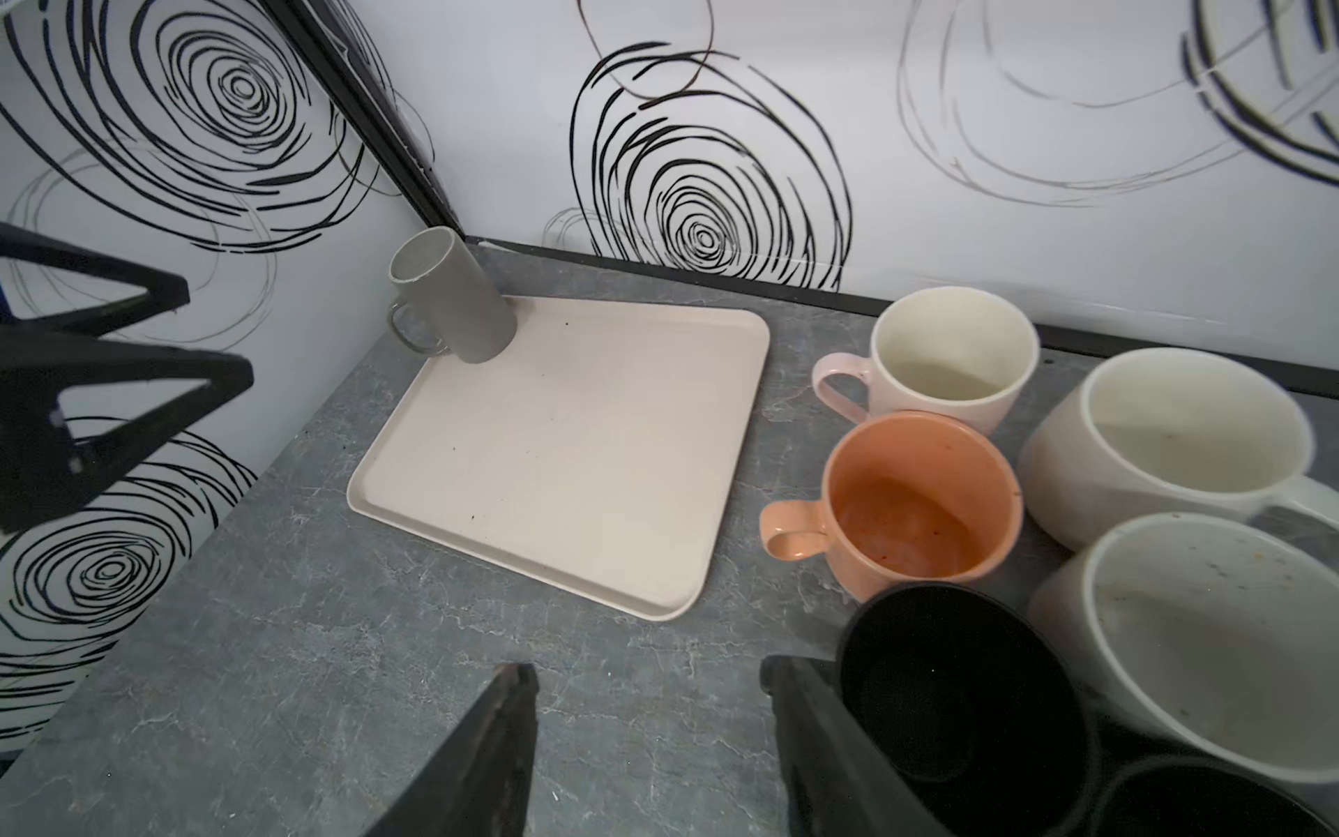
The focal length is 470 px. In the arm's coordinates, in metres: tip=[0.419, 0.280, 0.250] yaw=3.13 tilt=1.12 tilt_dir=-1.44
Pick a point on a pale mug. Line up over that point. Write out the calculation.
Pale mug: at (1174, 431)
Where the gripper would land: (764, 746)
Error right in the picture ≈ 0.242 m
Error up in the picture ≈ 0.123 m
Picture right, in the arm's axes = (cos(yaw), sin(yaw)) = (cos(3.13), sin(3.13)) = (-1.000, 0.012)
Picture up, in the arm's axes = (-sin(yaw), cos(yaw)) = (-0.012, -1.000)
Move = error right × picture right + error up × picture up = 0.242 × (-1.000, 0.012) + 0.123 × (-0.012, -1.000) = (-0.243, -0.120) m
Goal = tip + move = (0.419, 0.280) + (-0.243, -0.120) = (0.176, 0.160) m
Length of the move = √((-0.243)² + (-0.120)²) = 0.271 m
Lined up before moving (within 0.02 m)? 0.271 ≥ 0.02, so no
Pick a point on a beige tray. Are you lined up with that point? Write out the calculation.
Beige tray: at (555, 457)
Where the gripper would land: (764, 746)
Error right in the picture ≈ -0.158 m
Error up in the picture ≈ 0.210 m
Picture right, in the arm's axes = (cos(yaw), sin(yaw)) = (cos(3.13), sin(3.13)) = (-1.000, 0.012)
Picture up, in the arm's axes = (-sin(yaw), cos(yaw)) = (-0.012, -1.000)
Move = error right × picture right + error up × picture up = -0.158 × (-1.000, 0.012) + 0.210 × (-0.012, -1.000) = (0.155, -0.212) m
Goal = tip + move = (0.419, 0.280) + (0.155, -0.212) = (0.574, 0.068) m
Length of the move = √(0.155² + (-0.212)²) = 0.263 m
Lined up (within 0.02 m)? 0.263 ≥ 0.02, so no
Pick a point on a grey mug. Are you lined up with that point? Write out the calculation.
Grey mug: at (439, 280)
Where the gripper would land: (764, 746)
Error right in the picture ≈ -0.243 m
Error up in the picture ≈ 0.347 m
Picture right, in the arm's axes = (cos(yaw), sin(yaw)) = (cos(3.13), sin(3.13)) = (-1.000, 0.012)
Picture up, in the arm's axes = (-sin(yaw), cos(yaw)) = (-0.012, -1.000)
Move = error right × picture right + error up × picture up = -0.243 × (-1.000, 0.012) + 0.347 × (-0.012, -1.000) = (0.239, -0.350) m
Goal = tip + move = (0.419, 0.280) + (0.239, -0.350) = (0.658, -0.070) m
Length of the move = √(0.239² + (-0.350)²) = 0.424 m
Lined up (within 0.02 m)? 0.424 ≥ 0.02, so no
